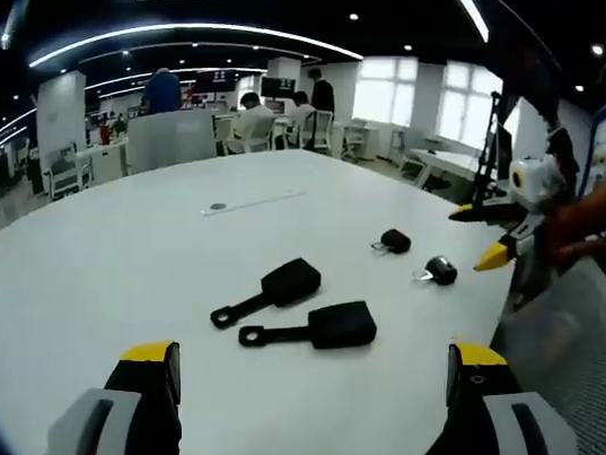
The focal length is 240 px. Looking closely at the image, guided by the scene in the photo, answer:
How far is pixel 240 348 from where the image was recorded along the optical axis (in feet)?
0.800

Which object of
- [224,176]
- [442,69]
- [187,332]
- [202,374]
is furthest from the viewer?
[442,69]

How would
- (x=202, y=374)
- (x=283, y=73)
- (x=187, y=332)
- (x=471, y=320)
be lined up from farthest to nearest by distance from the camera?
(x=283, y=73), (x=471, y=320), (x=187, y=332), (x=202, y=374)

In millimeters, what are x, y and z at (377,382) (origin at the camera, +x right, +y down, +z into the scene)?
(80, 168, 210)

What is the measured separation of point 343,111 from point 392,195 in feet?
16.282

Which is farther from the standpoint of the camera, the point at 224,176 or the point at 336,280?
the point at 224,176

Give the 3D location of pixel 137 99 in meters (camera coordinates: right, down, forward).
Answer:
(-4.399, -3.349, 4.470)

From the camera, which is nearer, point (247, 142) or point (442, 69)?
point (247, 142)

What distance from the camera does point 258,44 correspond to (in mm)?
4075

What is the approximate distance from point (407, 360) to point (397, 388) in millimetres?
43

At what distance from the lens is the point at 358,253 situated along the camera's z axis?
435 mm

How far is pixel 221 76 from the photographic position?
10.110ft

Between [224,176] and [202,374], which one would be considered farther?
[224,176]

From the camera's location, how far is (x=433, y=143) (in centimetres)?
344.6

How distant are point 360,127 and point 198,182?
387.3cm

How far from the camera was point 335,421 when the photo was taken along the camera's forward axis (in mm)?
171

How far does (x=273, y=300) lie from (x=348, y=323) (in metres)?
0.103

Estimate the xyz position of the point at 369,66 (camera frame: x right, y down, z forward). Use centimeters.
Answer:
(139.3, -345.6, 409.6)

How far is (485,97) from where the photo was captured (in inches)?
99.56

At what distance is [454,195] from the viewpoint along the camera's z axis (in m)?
2.140

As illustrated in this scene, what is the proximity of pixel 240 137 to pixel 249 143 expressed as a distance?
15.0cm

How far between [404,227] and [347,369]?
0.406m

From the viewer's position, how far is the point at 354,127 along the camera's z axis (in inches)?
154.43
